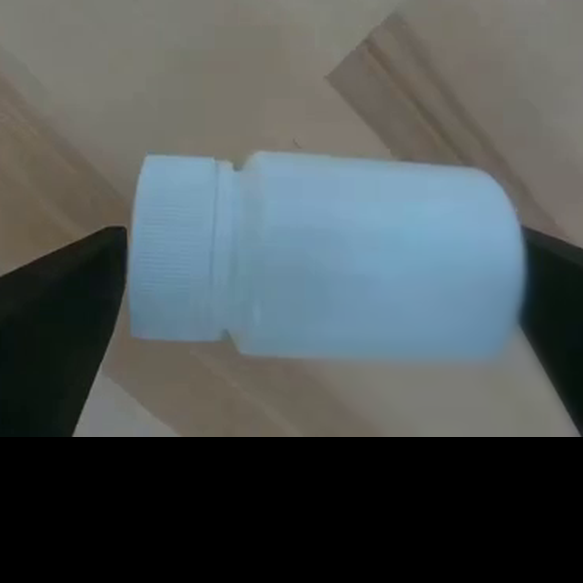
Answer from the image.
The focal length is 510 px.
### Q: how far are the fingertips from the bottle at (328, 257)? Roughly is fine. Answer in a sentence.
The fingertips are 2cm from the bottle at (328, 257).

